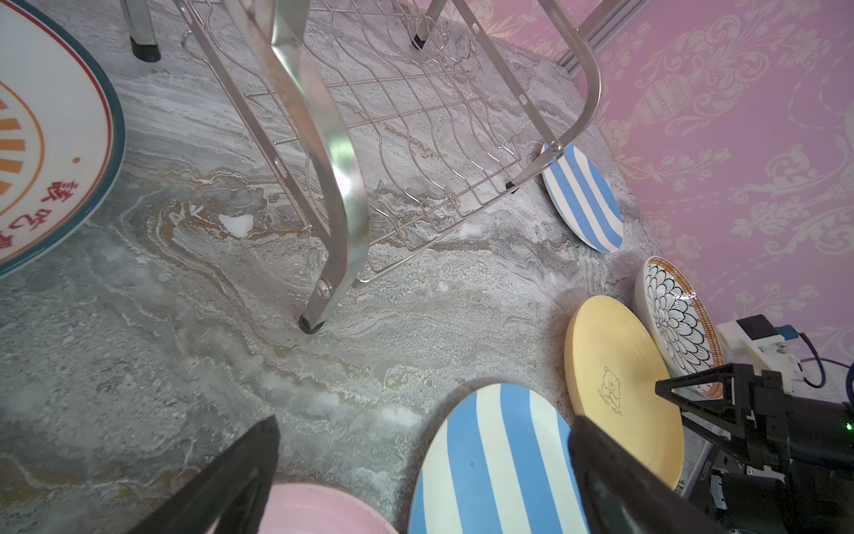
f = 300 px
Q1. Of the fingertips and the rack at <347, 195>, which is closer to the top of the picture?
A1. the rack at <347, 195>

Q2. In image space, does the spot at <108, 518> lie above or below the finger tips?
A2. below

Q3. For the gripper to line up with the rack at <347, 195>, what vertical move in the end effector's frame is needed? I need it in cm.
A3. 6.0 cm up

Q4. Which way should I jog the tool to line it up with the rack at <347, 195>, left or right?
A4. left

